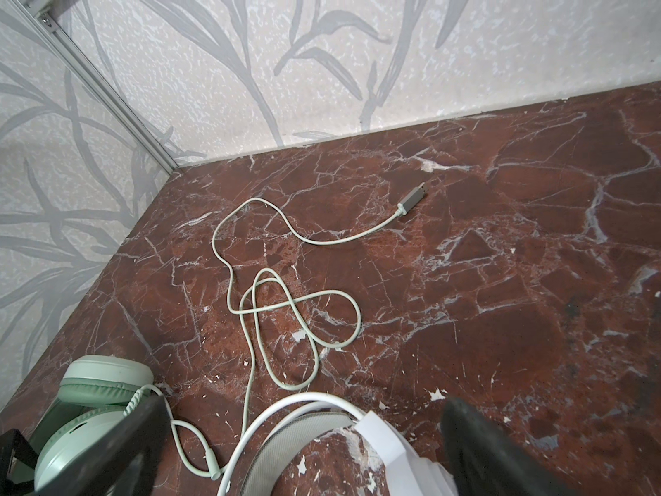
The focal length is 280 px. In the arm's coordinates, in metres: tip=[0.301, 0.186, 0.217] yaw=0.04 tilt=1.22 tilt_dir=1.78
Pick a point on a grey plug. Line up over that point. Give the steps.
Grey plug: pixel (412, 199)
Spot straight below the gripper: (384, 462)
Error right in the image ≈ 0.085 m
Error up in the image ≈ 0.271 m
Image right, in the arm's axes = (cos(yaw), sin(yaw)) = (cos(0.04), sin(0.04)) = (0.999, 0.040)
Image up, in the arm's axes = (-sin(yaw), cos(yaw)) = (-0.040, 0.999)
Move = error right · image right + error up · image up = 0.085 · (0.999, 0.040) + 0.271 · (-0.040, 0.999) = (0.074, 0.274) m
Goal = tip + move = (0.301, 0.186) + (0.074, 0.274) = (0.375, 0.460) m
Length of the move = √(0.074² + 0.274²) = 0.284 m
Already lined up (within 0.02 m)? 0.284 ≥ 0.02, so no
